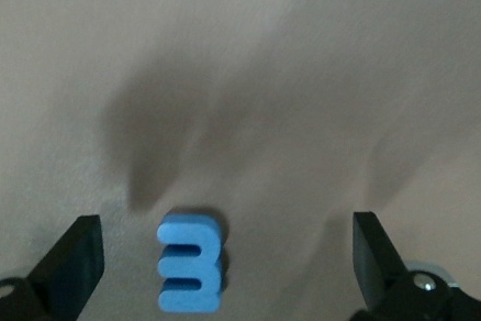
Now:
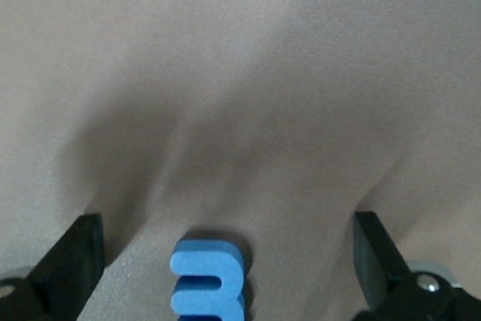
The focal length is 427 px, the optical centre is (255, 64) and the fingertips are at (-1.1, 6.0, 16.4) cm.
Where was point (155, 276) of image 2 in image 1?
[144, 245]
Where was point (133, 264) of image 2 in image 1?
[125, 235]
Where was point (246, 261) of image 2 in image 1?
[223, 232]
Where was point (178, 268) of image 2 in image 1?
[164, 238]
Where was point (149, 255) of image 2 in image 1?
[139, 227]
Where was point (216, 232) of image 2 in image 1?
[199, 208]
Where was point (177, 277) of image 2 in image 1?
[163, 246]
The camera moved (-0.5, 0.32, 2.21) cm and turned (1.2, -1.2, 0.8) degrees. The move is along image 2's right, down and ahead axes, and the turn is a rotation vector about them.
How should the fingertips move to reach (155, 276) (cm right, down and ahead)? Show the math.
Match in image 1: (144, 245)
Lens distortion: small
Corrected for the turn = (144, 245) rotated by (-1.2, 1.2, -0.8) degrees = (155, 256)
Shift in y = 256 - 276 = -20 px
Pixels from centre = 256 - 64 = 192 px
Depth = (focal length · move down - pixels from centre · move ahead) / shift = (427 · 0.32 - 192 · 2.21) / (-20) = (136.64 - 424.32) / (-20) = -287.68 / (-20) = 14.4 cm
Right of the camera = (x - centre x) · depth / focal length = (155 - 255) · 14.4 / 427 = -3.4 cm
Down from the camera = (y - centre y) · depth / focal length = (276 - 64) · 14.4 / 427 = 7.1 cm
From the fingertips = (right, down, depth) - fingertips = (-3.4, 7.1, 14.4) - (-1.1, 6.0, 16.4) = (-2.3, 1.1, -2.0) cm
Is that point where the fingertips would close? maybe
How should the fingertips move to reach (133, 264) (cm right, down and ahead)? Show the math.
Match in image 1: (125, 235)
Lens distortion: small
Corrected for the turn = (125, 235) rotated by (-1.2, 1.2, -0.8) degrees = (136, 246)
Shift in y = 246 - 264 = -18 px
Pixels from centre = 246 - 64 = 182 px
Depth = (focal length · move down - pixels from centre · move ahead) / shift = (427 · 0.32 - 182 · 2.21) / (-18) = (136.64 - 402.22) / (-18) = -265.58 / (-18) = 14.8 cm
Right of the camera ≈ -4.3 cm
Down from the camera ≈ 7.0 cm
From the fingertips = (right, down, depth) - fingertips = (-4.3, 7.0, 14.8) - (-1.1, 6.0, 16.4) = (-3.2, 1.0, -1.6) cm
Is that point where the fingertips would close? maybe
